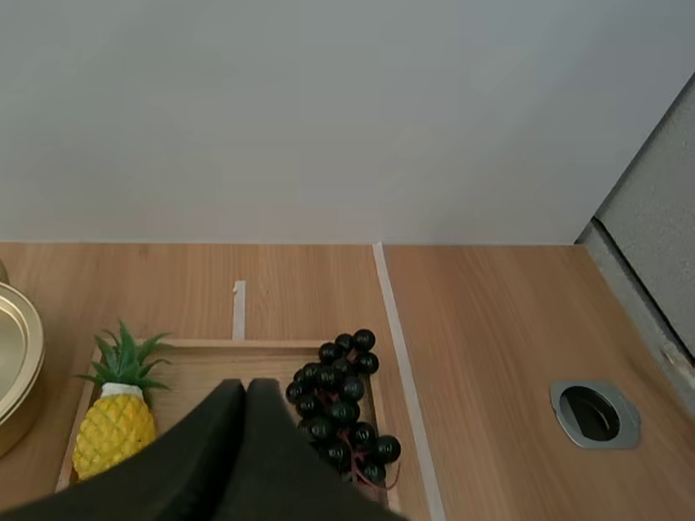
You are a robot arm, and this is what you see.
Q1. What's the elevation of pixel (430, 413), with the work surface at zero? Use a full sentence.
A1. Relative to the work surface, the height of pixel (430, 413) is 0.0 centimetres.

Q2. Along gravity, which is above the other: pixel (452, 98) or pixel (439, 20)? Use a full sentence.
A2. Of pixel (452, 98) and pixel (439, 20), pixel (439, 20) is higher.

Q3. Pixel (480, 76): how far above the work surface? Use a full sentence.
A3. Measured up from the work surface, pixel (480, 76) is at 21.5 centimetres.

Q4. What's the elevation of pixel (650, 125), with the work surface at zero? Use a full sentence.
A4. Pixel (650, 125) is 17.1 centimetres above the work surface.

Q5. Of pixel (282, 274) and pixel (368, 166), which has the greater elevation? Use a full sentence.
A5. Of pixel (282, 274) and pixel (368, 166), pixel (368, 166) is higher.

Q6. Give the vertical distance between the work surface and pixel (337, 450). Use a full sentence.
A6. Pixel (337, 450) is 5.9 centimetres above the work surface.

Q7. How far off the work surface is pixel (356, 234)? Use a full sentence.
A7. Pixel (356, 234) is 1.6 centimetres above the work surface.

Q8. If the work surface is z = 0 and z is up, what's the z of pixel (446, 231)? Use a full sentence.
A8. Pixel (446, 231) is 2.2 centimetres above the work surface.

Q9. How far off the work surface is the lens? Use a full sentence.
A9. The camera is 41.2 centimetres above the work surface.

